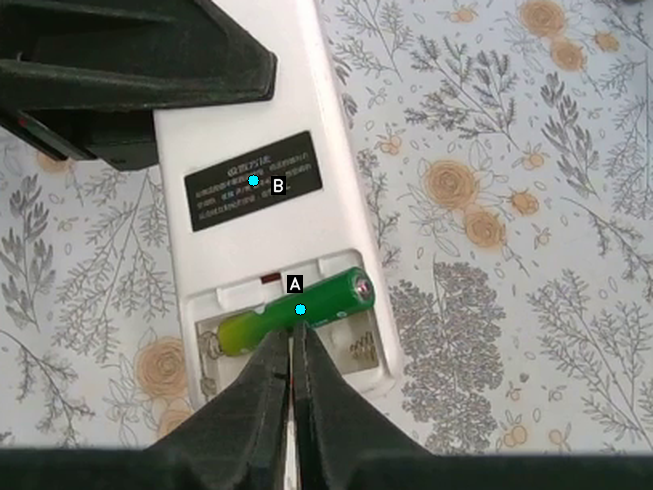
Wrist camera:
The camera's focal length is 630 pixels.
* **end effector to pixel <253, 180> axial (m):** 0.04
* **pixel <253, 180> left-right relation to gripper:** left
